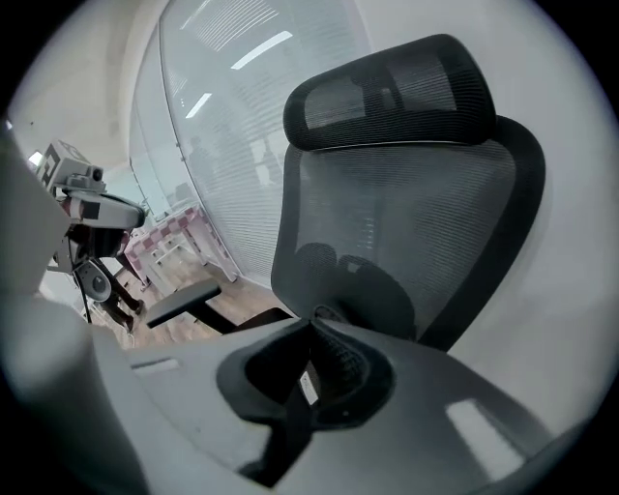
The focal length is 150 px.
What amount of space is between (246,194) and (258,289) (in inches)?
31.59

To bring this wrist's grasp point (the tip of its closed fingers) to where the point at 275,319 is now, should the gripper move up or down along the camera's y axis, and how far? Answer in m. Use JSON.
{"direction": "down", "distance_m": 0.210}

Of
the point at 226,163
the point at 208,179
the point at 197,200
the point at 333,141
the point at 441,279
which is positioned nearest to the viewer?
the point at 441,279

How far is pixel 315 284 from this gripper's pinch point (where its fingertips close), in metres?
0.245

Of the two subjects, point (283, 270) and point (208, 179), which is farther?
point (208, 179)

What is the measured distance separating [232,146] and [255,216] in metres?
0.338

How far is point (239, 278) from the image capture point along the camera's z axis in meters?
1.298

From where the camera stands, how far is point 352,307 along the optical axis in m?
0.274

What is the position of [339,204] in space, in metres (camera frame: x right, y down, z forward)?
(0.060, -0.083, 0.282)

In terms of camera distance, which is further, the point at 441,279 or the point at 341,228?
the point at 341,228

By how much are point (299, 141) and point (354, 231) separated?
0.238 metres

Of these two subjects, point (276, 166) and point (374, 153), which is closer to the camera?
point (374, 153)

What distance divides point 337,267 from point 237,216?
27.70 inches

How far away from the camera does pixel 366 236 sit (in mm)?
250

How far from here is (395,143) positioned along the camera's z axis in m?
0.188

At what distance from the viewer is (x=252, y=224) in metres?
0.753

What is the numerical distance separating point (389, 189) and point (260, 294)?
114.6 cm

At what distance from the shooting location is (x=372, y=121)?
0.188 metres

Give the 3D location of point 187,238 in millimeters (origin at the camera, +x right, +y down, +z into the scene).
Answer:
(-1400, -87, 1380)

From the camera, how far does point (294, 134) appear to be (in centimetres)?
28.2

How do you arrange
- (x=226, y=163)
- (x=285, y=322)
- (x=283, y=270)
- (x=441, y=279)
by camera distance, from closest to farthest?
(x=285, y=322), (x=441, y=279), (x=283, y=270), (x=226, y=163)

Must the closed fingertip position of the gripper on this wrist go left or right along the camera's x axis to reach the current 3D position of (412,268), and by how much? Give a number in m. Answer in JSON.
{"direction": "right", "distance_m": 0.164}

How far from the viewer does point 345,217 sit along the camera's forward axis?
27.7cm

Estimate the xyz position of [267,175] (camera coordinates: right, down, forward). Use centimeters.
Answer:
(-16.5, -27.4, 52.4)

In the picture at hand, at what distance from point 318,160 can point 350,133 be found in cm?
9.6

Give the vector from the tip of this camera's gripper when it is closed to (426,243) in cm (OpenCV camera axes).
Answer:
(17.5, -5.7, 7.3)

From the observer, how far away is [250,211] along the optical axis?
0.697 m
